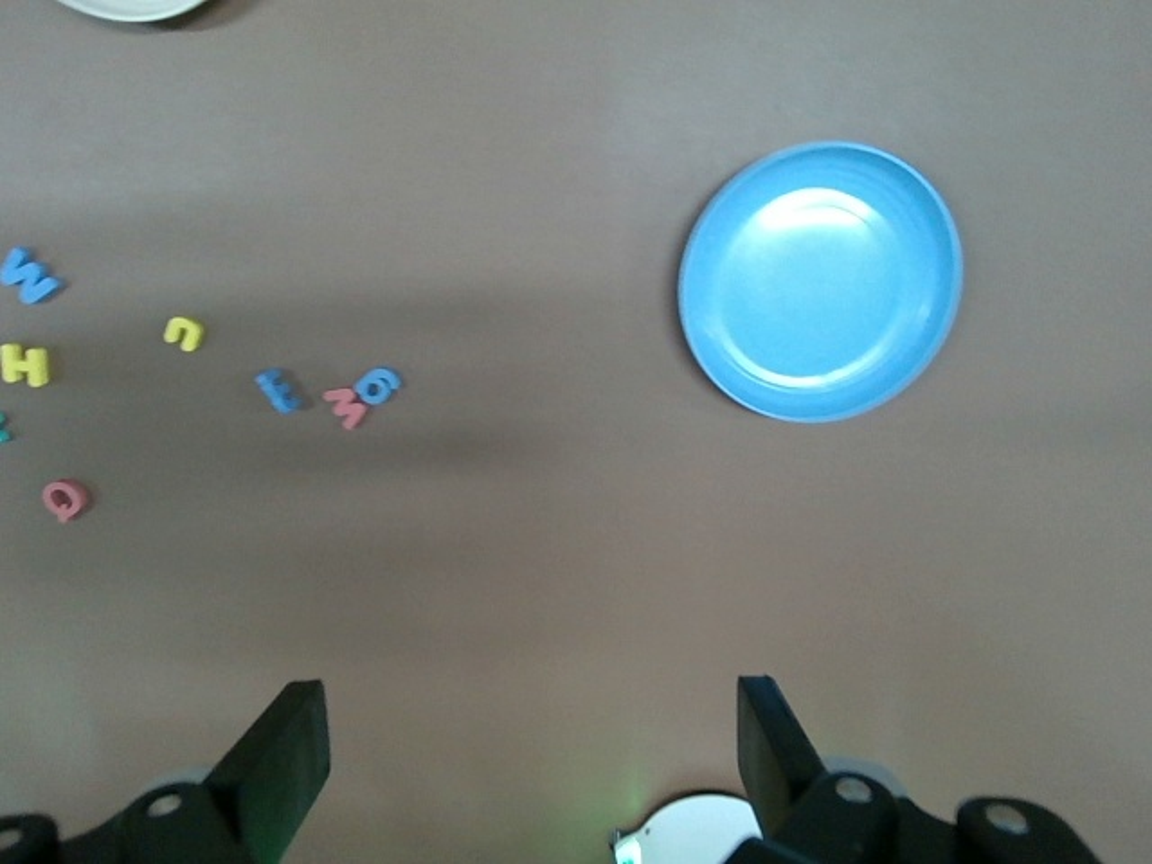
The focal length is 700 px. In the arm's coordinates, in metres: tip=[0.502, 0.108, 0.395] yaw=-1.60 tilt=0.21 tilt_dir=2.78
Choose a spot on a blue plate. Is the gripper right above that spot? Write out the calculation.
Blue plate: at (821, 270)
Spot straight below the gripper: (595, 351)
Error right in the picture ≈ 0.167 m
Error up in the picture ≈ 0.061 m
Picture right, in the arm's axes = (cos(yaw), sin(yaw)) = (cos(-1.60), sin(-1.60)) = (-0.029, -1.000)
Picture up, in the arm's axes = (-sin(yaw), cos(yaw)) = (1.000, -0.029)
Move = error right × picture right + error up × picture up = 0.167 × (-0.029, -1.000) + 0.061 × (1.000, -0.029) = (0.056, -0.169) m
Target = tip + move = (0.502, 0.108) + (0.056, -0.169) = (0.558, -0.061) m
Distance to move = √(0.056² + (-0.169)²) = 0.178 m
Lined up (within 0.02 m)? 0.178 ≥ 0.02, so no
